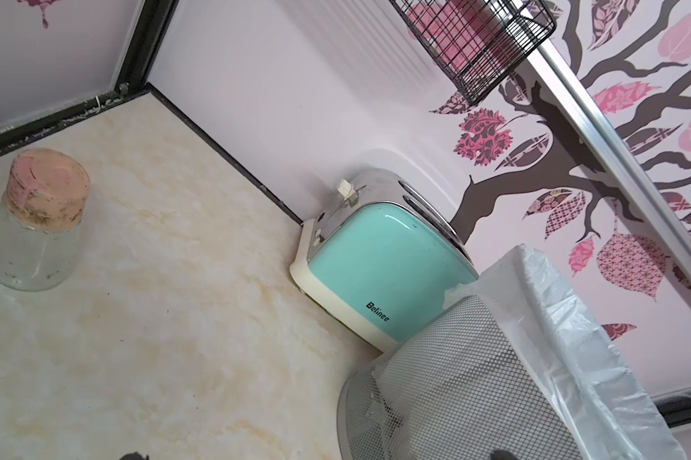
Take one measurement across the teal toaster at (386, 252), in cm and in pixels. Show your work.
Actual size ≈ 21.1 cm
Endpoints: (328, 311), (431, 208)
Apparent size = √((431 - 328)² + (311 - 208)²) = 146 px
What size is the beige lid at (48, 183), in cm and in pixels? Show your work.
Actual size ≈ 5.5 cm
Endpoints: (37, 228), (57, 151)
Apparent size = √((57 - 37)² + (228 - 151)²) = 80 px
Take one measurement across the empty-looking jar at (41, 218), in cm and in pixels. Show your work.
Actual size ≈ 11.8 cm
Endpoints: (17, 289), (63, 154)
Apparent size = √((63 - 17)² + (289 - 154)²) = 143 px
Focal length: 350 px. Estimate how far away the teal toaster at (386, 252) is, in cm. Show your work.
Distance = focal length · actual size / apparent size = 350 · 21.1 / 146 = 50.6 cm
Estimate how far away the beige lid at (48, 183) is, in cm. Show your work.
Distance = focal length · actual size / apparent size = 350 · 5.5 / 80 = 24.1 cm
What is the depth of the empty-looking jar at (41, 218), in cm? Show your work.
Distance = focal length · actual size / apparent size = 350 · 11.8 / 143 = 28.9 cm
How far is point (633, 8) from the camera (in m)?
0.43
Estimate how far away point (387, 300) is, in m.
0.52
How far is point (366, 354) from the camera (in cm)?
56.4
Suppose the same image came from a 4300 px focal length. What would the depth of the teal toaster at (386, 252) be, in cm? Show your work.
Distance = focal length · actual size / apparent size = 4300 · 21.1 / 146 = 621.4 cm
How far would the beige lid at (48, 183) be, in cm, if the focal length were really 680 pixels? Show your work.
Distance = focal length · actual size / apparent size = 680 · 5.5 / 80 = 46.8 cm
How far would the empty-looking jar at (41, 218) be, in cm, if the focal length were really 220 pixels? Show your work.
Distance = focal length · actual size / apparent size = 220 · 11.8 / 143 = 18.2 cm
